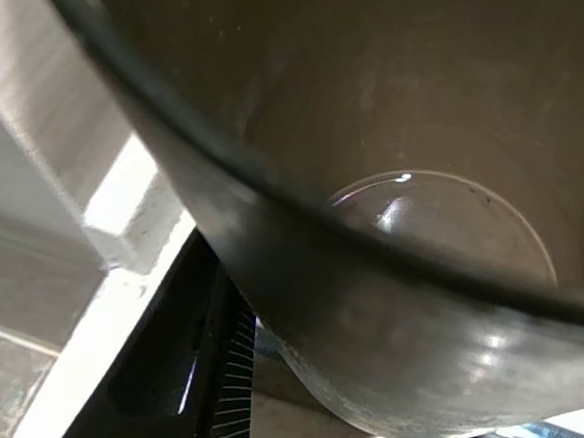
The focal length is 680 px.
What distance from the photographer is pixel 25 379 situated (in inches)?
21.55

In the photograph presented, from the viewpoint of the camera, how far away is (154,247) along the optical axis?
287 mm

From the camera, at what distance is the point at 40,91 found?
0.686 feet

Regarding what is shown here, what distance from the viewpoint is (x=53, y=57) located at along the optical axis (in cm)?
21.0

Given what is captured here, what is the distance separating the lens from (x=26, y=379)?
0.547 m

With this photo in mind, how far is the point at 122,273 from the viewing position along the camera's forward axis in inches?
11.74

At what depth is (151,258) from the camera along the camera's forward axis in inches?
11.40
